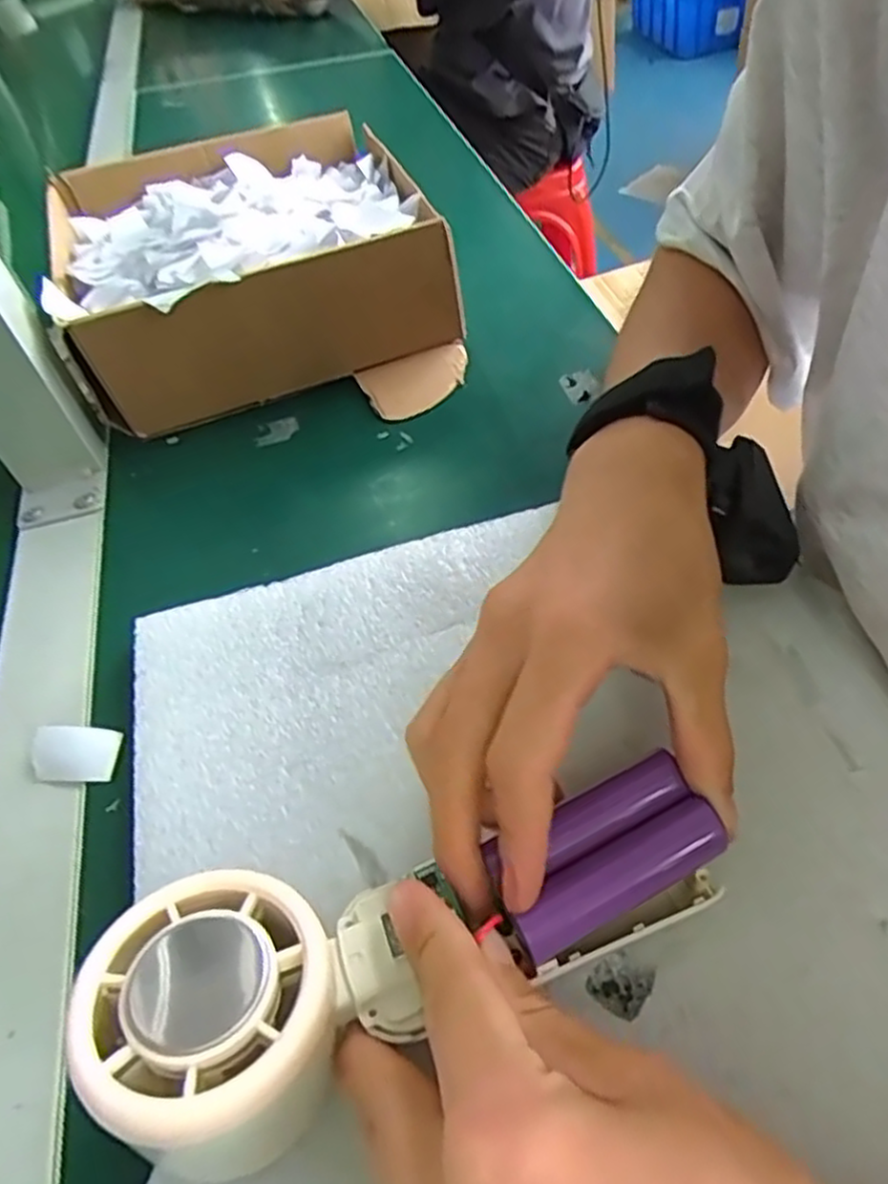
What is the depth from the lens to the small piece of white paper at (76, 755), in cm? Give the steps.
Edges: (30, 754), (119, 754)
Physical size across the line of sight ≈ 3.4 cm
Apparent size = 119 − 30 = 89 px
Focal length ≈ 740 px
Depth = focal length × physical size / apparent size = 740 × 3.4 / 89 = 28.3 cm
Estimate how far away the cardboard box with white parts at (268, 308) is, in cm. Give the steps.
Edges: (51, 279), (459, 279)
Physical size across the line of sight ≈ 24.9 cm
Apparent size = 459 − 51 = 408 px
Depth = focal length × physical size / apparent size = 740 × 24.9 / 408 = 45.2 cm
